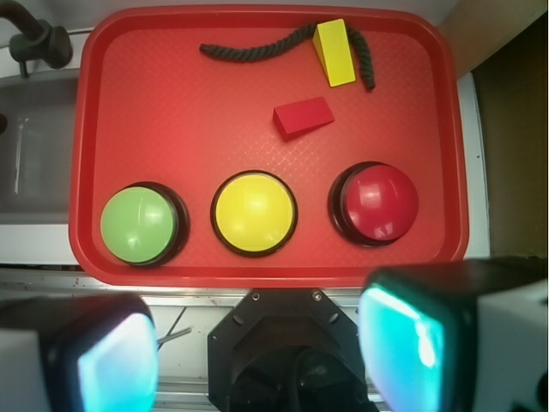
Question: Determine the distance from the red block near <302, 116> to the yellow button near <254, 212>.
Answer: 0.110 m

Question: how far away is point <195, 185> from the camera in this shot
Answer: 0.292 m

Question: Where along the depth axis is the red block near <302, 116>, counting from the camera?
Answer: 0.282 m

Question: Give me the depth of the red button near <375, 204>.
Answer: 0.256 m

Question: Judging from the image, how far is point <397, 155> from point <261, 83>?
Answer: 0.165 m

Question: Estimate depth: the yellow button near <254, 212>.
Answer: 0.256 m

